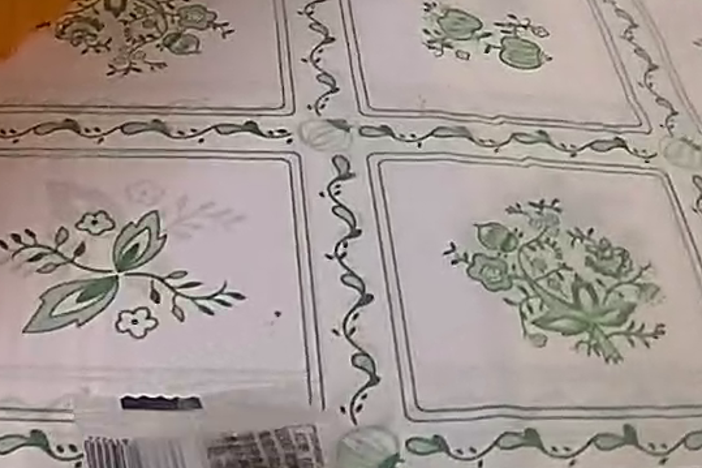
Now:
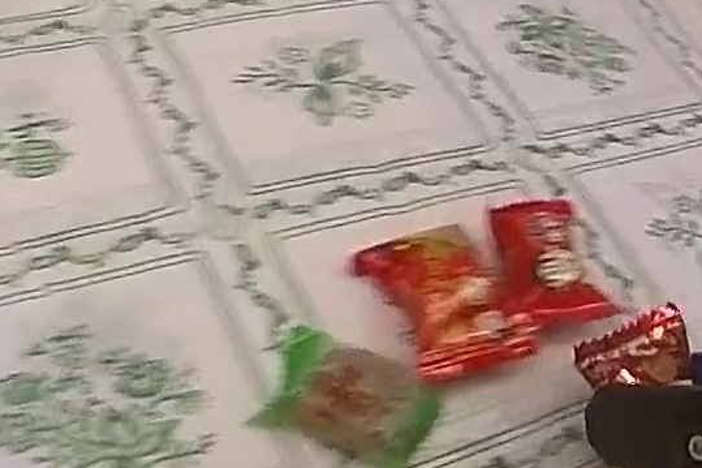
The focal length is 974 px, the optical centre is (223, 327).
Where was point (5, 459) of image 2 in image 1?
[479, 293]
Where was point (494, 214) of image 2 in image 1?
out of view
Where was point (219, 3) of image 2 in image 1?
out of view
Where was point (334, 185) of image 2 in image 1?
out of view
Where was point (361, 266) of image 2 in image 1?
out of view
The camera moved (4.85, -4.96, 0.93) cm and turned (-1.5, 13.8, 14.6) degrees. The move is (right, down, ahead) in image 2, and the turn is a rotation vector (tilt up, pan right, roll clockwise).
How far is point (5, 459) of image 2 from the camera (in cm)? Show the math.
In image 1: (479, 293)
Lens distortion: small
Corrected for the turn = (479, 293) rotated by (1.5, -13.8, -14.6) degrees = (222, 237)
Parallax in y = 237 - 459 = -222 px
Pixels from centre = 237 - 327 = -90 px
Depth = (focal length · move down - pixels from centre · move ahead) / parallax = (974 · (-4.96) - (-90) · 0.93) / (-222) = (-4831.04 - (-83.7)) / (-222) = -4747.34 / (-222) = 21.4 cm
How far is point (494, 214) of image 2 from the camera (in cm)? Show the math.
In image 1: out of view, so can't triangulate
Estimated depth ≈ 25.2 cm
